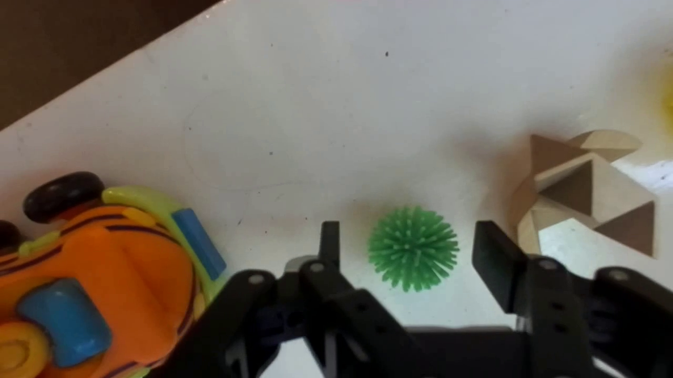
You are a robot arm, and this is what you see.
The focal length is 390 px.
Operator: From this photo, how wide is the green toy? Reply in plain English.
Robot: My estimate is 3.8 cm.
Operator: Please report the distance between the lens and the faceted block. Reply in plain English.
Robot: About 15.1 cm.
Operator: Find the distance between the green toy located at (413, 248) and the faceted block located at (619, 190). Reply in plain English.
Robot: Somewhere around 8.3 cm.
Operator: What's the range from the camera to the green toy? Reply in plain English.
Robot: The camera is 16.3 cm from the green toy.
